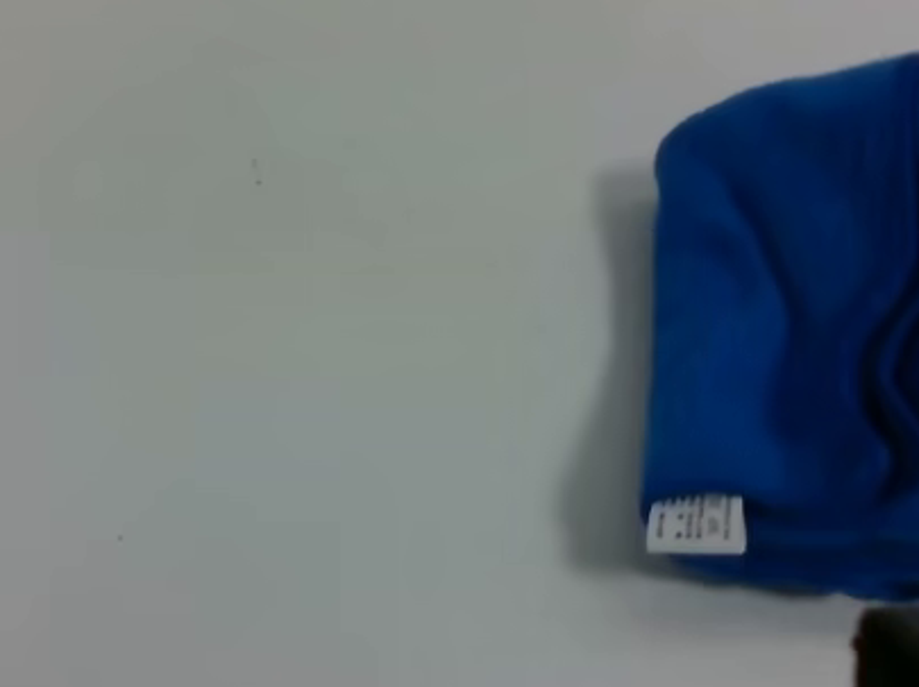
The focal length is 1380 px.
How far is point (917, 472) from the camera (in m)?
0.330
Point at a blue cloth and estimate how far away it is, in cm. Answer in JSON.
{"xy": [831, 386], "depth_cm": 34.5}
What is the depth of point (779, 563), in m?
0.346
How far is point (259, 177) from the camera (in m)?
0.465
